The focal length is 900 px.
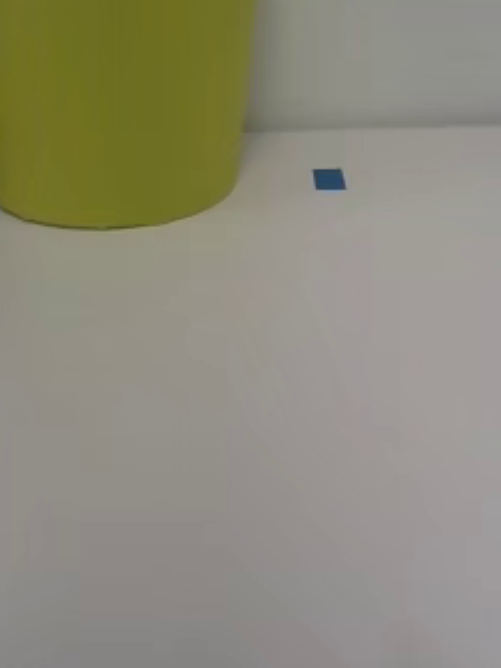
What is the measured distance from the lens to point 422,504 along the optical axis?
30.6 cm

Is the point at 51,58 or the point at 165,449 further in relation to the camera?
the point at 51,58

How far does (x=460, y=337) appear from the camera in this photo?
1.314 ft

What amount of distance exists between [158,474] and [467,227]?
0.27 meters

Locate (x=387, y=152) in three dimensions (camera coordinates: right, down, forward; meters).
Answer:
(0.093, -0.125, 0.615)

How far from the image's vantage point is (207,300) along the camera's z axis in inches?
16.89

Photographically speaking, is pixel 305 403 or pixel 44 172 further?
pixel 44 172

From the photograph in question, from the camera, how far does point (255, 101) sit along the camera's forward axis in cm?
65.4

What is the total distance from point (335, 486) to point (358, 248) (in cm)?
19.6

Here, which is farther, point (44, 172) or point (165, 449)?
point (44, 172)

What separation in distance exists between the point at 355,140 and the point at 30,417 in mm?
375

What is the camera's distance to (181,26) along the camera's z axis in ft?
1.49

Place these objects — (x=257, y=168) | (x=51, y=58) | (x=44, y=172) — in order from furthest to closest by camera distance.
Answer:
(x=257, y=168), (x=44, y=172), (x=51, y=58)

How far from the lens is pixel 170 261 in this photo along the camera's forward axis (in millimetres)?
467

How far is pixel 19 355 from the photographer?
384 mm

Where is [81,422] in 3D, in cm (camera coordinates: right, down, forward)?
(-6.5, 3.3, 34.3)

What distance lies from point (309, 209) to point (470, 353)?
17.3 cm

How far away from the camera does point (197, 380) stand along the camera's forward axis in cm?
36.9

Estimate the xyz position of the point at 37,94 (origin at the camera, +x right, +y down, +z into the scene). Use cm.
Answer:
(-11.2, -12.7, 46.2)

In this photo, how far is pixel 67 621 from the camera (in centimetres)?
26.0

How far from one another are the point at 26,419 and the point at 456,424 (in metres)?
0.16

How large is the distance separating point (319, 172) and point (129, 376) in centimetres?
25.9

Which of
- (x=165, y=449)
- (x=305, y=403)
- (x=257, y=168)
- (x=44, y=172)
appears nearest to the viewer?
(x=165, y=449)
